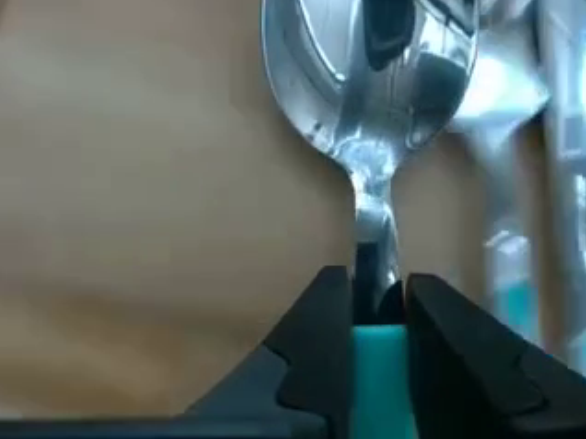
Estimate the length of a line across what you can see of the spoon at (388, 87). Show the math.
Real size: about 3.4 cm
Edges: (271, 87), (465, 87)
Apparent size = 465 - 271 = 194 px
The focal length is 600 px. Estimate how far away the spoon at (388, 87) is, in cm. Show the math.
Distance = focal length * real size / apparent size = 600 * 3.4 / 194 = 10.5 cm
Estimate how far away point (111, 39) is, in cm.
11.0
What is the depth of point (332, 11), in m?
0.103
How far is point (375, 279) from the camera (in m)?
0.103
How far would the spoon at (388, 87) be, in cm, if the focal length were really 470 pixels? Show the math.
Distance = focal length * real size / apparent size = 470 * 3.4 / 194 = 8.2 cm
